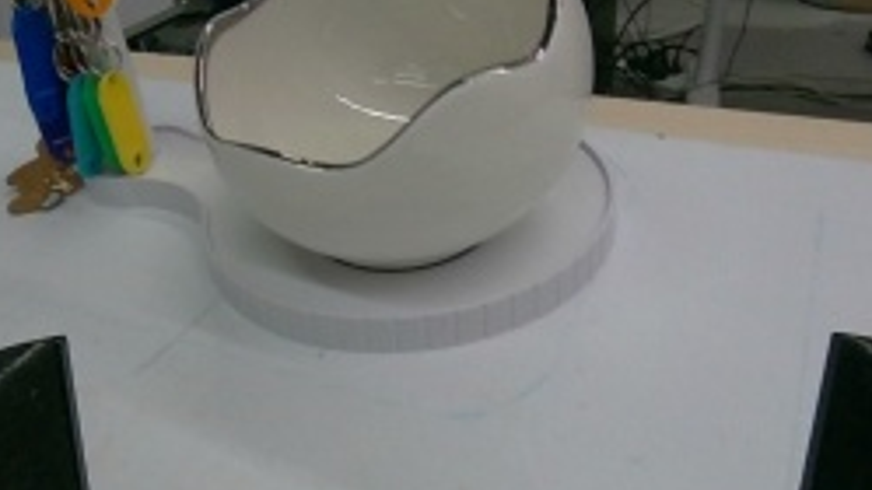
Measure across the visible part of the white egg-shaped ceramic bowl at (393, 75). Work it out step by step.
Real size: about 12.0 cm
Edge pixels: (216, 155), (585, 32)
Size in the image = sqrt((585 - 216)^2 + (155 - 32)^2) = 389 px
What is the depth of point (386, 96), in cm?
30.9
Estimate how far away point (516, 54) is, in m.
0.264
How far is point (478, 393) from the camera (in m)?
0.241
